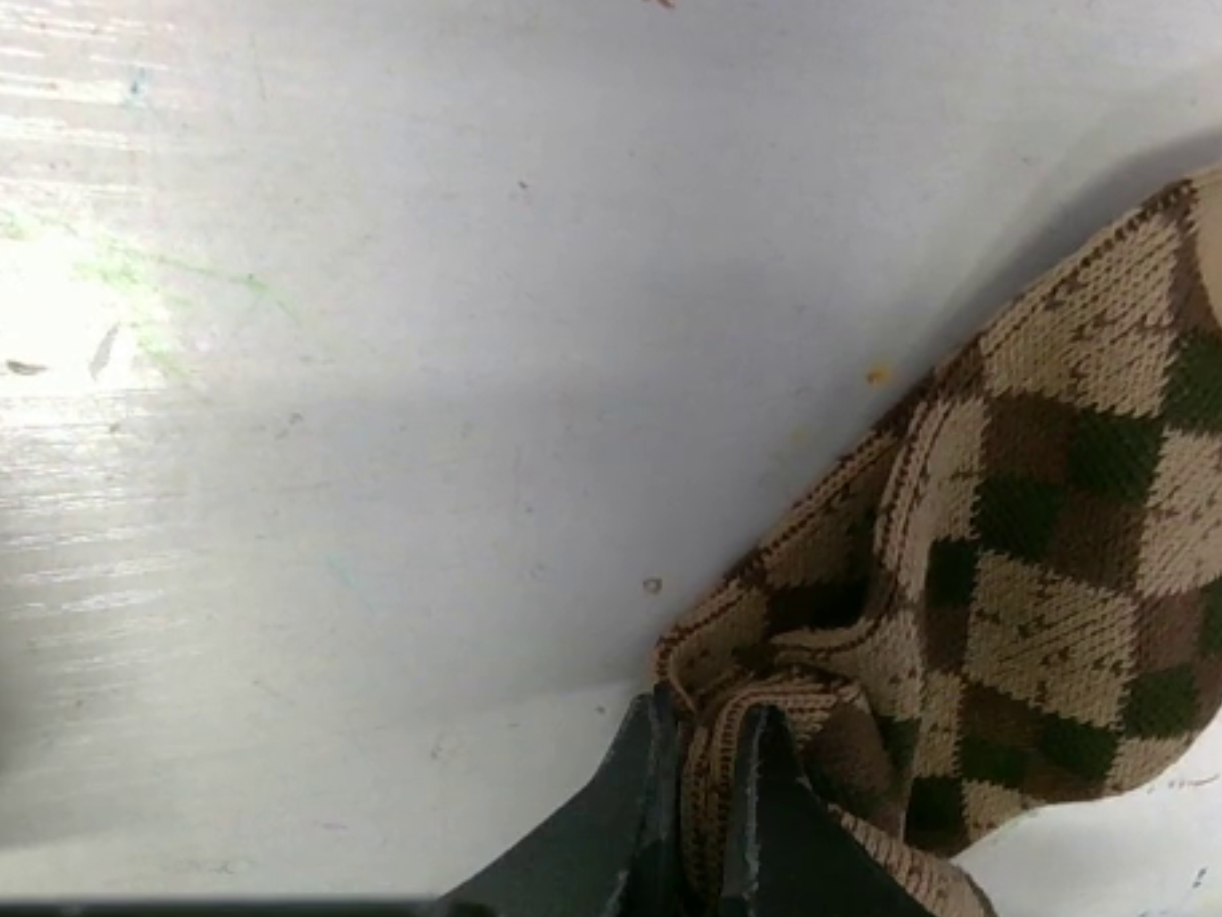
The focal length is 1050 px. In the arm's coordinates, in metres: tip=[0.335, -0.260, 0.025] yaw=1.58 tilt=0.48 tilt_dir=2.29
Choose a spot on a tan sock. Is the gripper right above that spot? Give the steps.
Tan sock: pixel (1003, 612)
Where the gripper would land: (702, 684)
Offset right in the picture ≈ 0.044 m
Offset up in the picture ≈ 0.009 m
Picture right, in the arm's axes = (cos(yaw), sin(yaw)) = (cos(1.58), sin(1.58)) = (-0.009, 1.000)
Picture up, in the arm's axes = (-sin(yaw), cos(yaw)) = (-1.000, -0.009)
Move = offset right × picture right + offset up × picture up = 0.044 × (-0.009, 1.000) + 0.009 × (-1.000, -0.009) = (-0.009, 0.044) m
Goal = tip + move = (0.335, -0.260) + (-0.009, 0.044) = (0.326, -0.216) m
Distance to move = √((-0.009)² + 0.044²) = 0.045 m
Lined up (within 0.02 m)? 0.045 ≥ 0.02, so no
